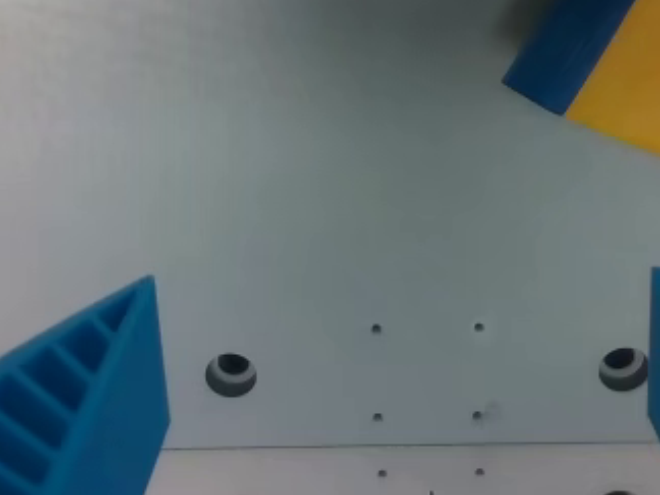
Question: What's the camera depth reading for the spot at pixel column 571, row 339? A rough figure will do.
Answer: ~44 centimeters

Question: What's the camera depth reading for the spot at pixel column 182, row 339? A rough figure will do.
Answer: ~45 centimeters

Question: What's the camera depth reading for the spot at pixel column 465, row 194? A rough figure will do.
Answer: ~42 centimeters

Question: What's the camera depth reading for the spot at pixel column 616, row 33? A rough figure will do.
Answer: ~36 centimeters

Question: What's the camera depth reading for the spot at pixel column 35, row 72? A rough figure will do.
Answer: ~40 centimeters

